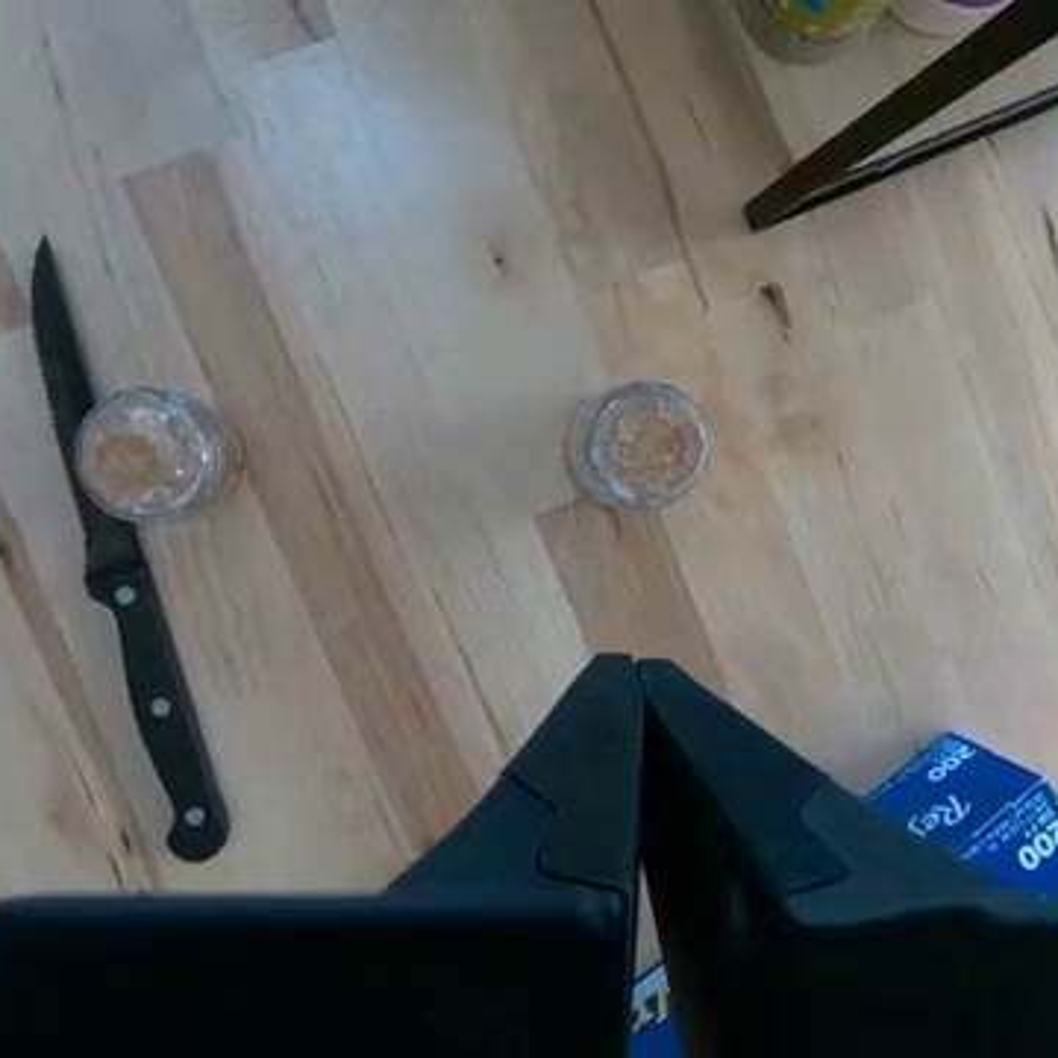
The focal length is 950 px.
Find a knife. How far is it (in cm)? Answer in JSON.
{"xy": [121, 586], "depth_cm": 31.8}
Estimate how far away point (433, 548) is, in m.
0.34
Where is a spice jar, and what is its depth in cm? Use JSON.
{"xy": [642, 436], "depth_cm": 29.3}
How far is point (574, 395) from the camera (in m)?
0.34
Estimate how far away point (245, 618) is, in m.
0.33
